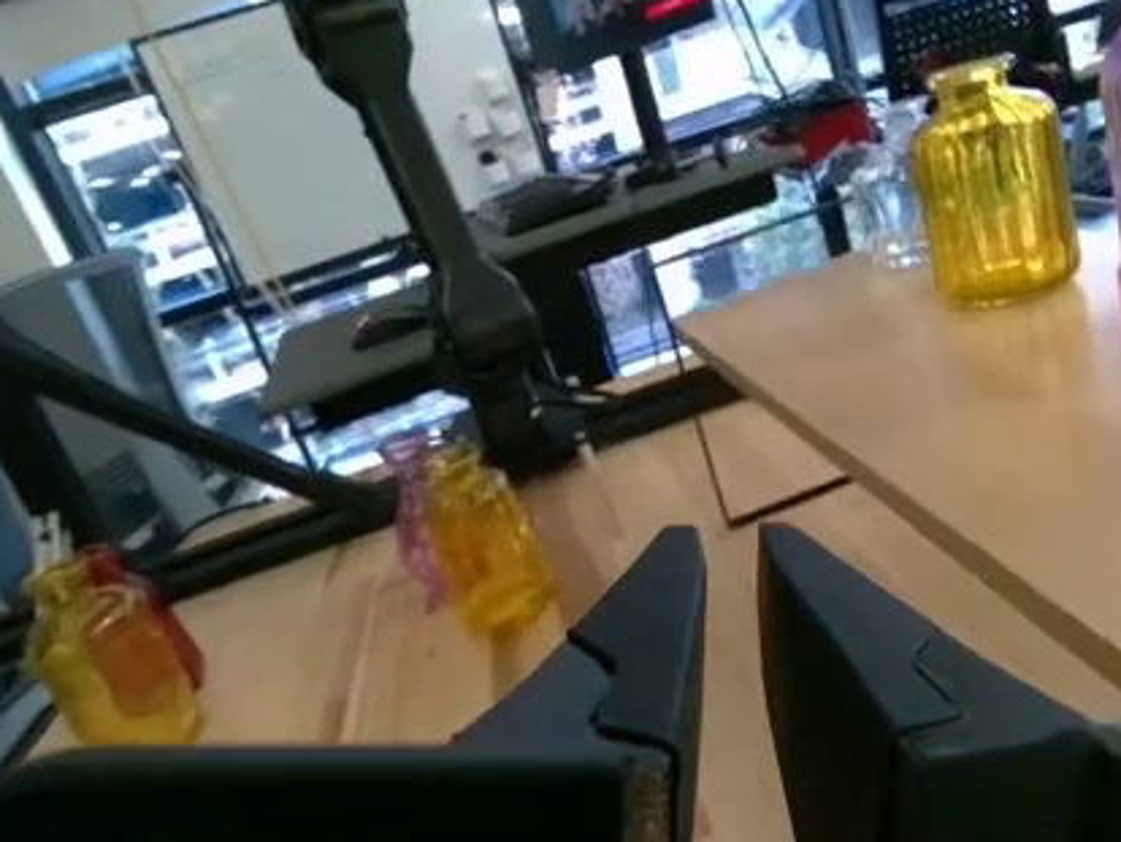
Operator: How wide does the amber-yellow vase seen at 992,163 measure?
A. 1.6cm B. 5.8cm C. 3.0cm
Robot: B
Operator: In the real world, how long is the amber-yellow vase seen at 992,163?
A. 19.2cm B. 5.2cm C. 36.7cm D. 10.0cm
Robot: D
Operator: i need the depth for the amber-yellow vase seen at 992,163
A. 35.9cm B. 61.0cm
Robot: A
